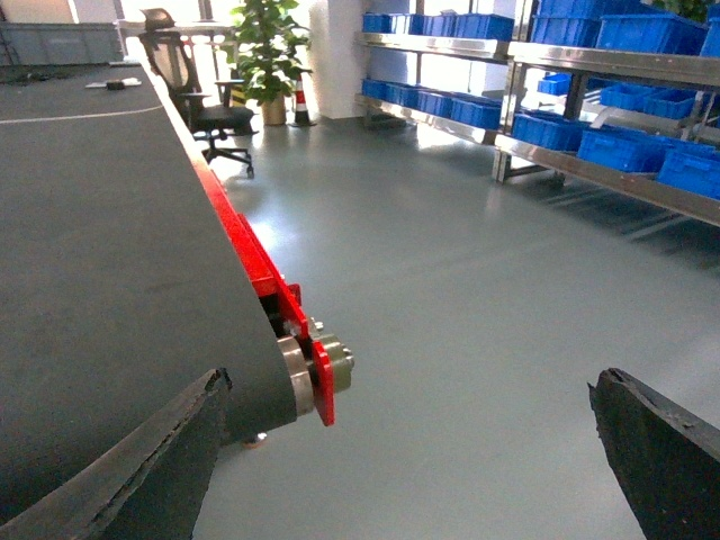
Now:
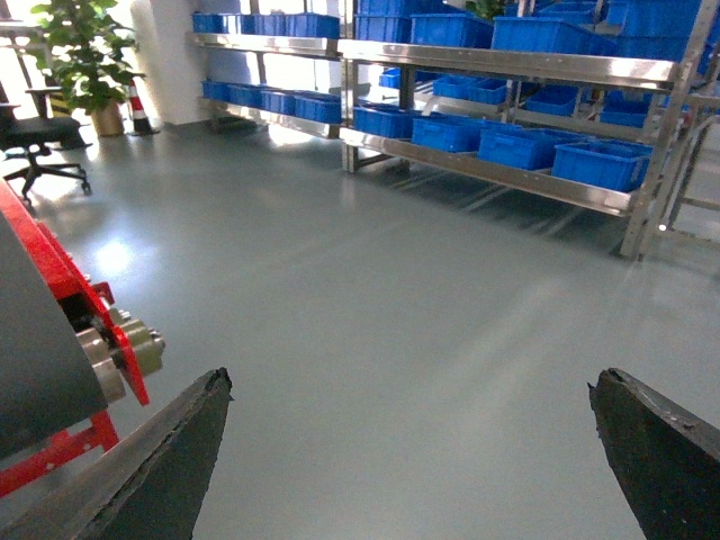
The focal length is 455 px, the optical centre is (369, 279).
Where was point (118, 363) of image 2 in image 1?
[312, 377]
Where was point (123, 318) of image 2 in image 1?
[316, 329]
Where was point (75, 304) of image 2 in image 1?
[269, 302]
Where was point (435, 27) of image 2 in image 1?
[630, 30]
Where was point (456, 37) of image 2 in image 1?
[654, 42]
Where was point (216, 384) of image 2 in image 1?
on the gripper
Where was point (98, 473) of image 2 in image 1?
on the gripper
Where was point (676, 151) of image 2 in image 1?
out of view
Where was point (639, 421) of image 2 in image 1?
on the gripper
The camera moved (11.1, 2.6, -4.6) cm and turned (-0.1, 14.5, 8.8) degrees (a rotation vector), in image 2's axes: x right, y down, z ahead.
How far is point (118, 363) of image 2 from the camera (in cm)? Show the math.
Match in image 1: (312, 377)
Lens distortion: small
With the camera's turn undone = (312, 377) rotated by (0.1, -14.5, -8.8) degrees = (206, 400)
Disparity in x = 206 − 118 = 88 px
Pixels from centre = 206 − 369 = -163 px
Depth = (focal length × move right − pixels from centre × move ahead) / disparity = (455 × 11.1 − (-163) × (-4.6)) / 88 = (5050.5 − 749.8) / 88 = 4300.7 / 88 = 48.9 cm
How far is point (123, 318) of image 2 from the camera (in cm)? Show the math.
Match in image 1: (316, 329)
Lens distortion: small
With the camera's turn undone = (316, 329) rotated by (0.1, -14.5, -8.8) degrees = (203, 349)
Disparity in x = 203 − 123 = 80 px
Pixels from centre = 203 − 369 = -166 px
Depth = (focal length × move right − pixels from centre × move ahead) / disparity = (455 × 11.1 − (-166) × (-4.6)) / 80 = (5050.5 − 763.6) / 80 = 4286.9 / 80 = 53.6 cm
